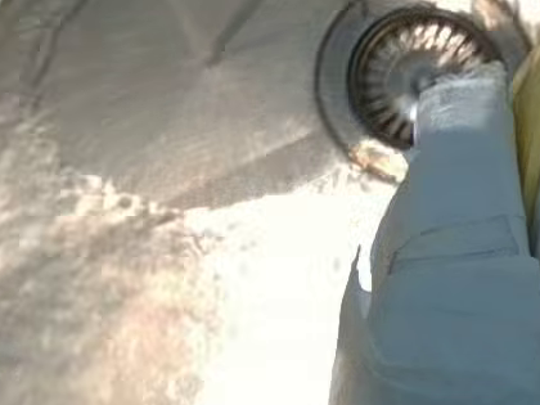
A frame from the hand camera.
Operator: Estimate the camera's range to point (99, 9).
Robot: Around 0.489 m.
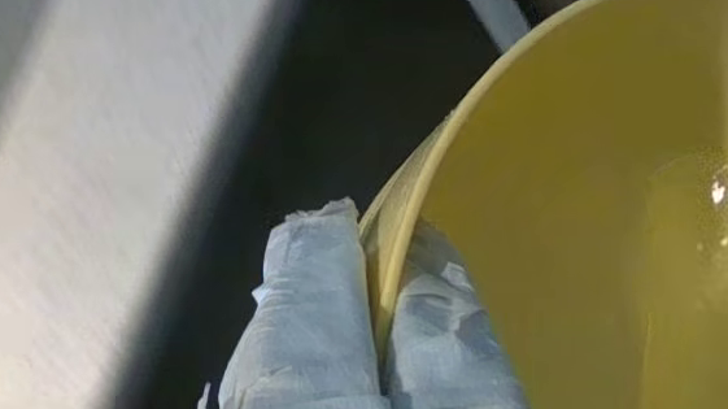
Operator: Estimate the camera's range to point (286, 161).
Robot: Around 0.362 m.
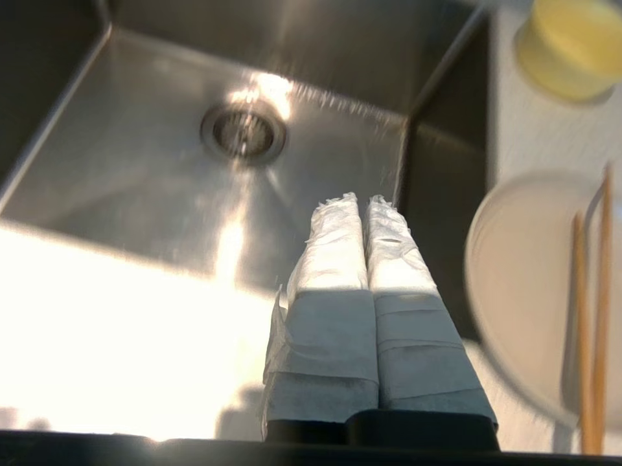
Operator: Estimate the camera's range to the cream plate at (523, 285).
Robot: Around 0.307 m.
